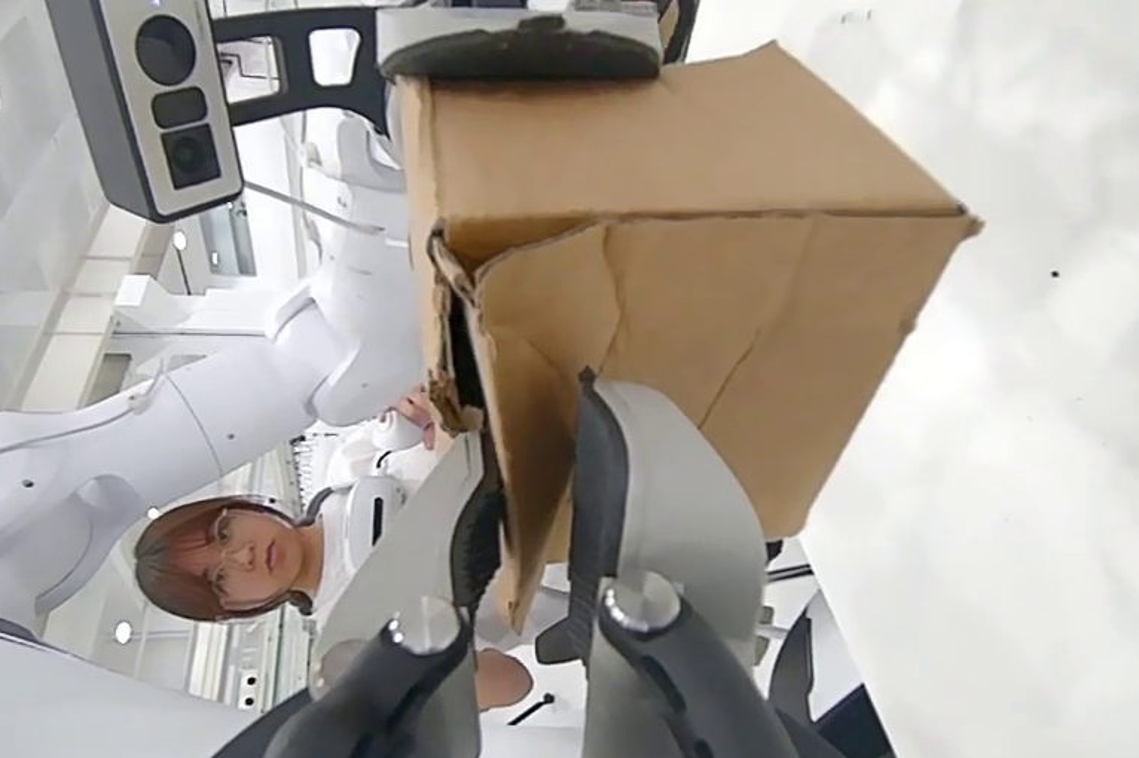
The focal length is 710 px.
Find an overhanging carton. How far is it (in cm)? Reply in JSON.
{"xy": [714, 237], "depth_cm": 10.7}
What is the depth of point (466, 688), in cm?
8.2
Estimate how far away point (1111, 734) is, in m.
0.24
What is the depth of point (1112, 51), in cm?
22.6
